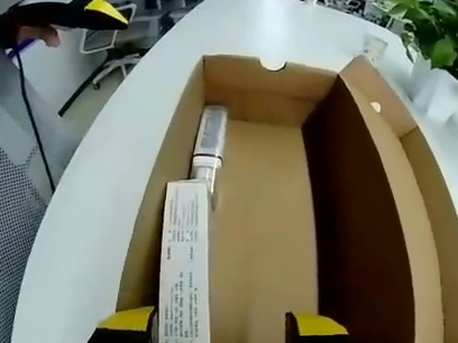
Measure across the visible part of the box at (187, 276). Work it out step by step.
Real size ≈ 2.6 cm
Opposite edges: (159, 277), (208, 276)
Apparent size = √((208 - 159)² + (277 - 276)²) = 49 px
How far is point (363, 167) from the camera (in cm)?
16.6
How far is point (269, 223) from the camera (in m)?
0.21
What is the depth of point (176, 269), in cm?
12.4
